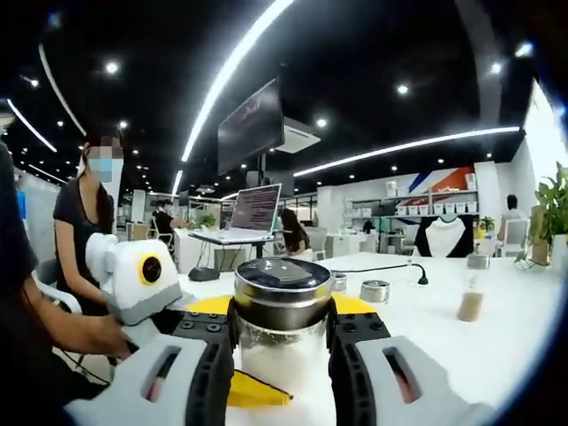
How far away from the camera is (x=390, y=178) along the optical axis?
4.927 m

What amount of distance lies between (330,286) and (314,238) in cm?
268.9

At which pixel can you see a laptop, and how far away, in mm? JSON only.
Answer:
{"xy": [253, 209], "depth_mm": 910}

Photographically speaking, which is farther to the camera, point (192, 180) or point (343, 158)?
point (192, 180)

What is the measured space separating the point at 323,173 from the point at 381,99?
3297 millimetres

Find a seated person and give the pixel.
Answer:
[82,226]

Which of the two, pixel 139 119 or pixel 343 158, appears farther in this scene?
pixel 343 158

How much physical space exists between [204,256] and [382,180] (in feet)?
17.013

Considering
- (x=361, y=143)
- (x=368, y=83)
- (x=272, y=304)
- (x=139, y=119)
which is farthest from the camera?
(x=361, y=143)

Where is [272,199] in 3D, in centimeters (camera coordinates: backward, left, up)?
(-83.8, 4.7, 6.2)

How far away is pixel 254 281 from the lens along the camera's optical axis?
0.092 meters

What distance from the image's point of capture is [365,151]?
4061mm

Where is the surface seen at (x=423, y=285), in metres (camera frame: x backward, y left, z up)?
(-0.400, -0.410, -0.210)

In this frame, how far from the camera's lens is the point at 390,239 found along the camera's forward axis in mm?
4445

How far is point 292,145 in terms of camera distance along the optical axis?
3.455 metres

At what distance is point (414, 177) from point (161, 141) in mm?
6678

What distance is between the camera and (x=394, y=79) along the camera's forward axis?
69.65 inches

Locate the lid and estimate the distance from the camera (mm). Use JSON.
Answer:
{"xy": [282, 282], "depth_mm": 93}

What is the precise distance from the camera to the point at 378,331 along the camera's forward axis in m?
0.062

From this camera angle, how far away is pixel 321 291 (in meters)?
0.091
